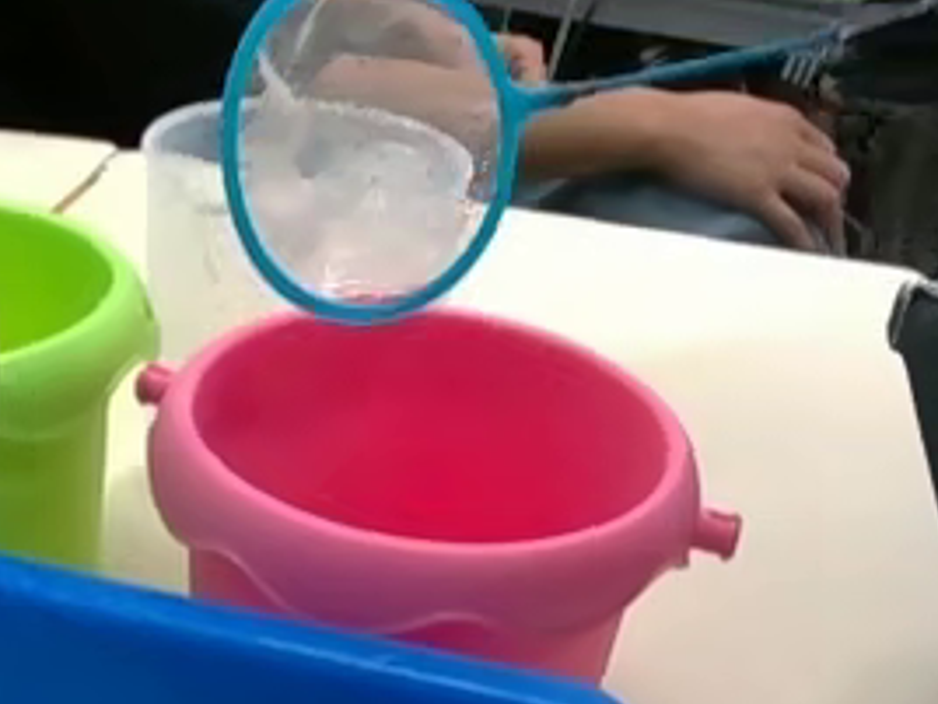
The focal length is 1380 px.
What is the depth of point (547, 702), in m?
0.244
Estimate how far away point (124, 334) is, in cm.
32.9
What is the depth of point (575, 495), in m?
0.337
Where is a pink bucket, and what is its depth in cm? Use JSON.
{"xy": [358, 429], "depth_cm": 35.5}
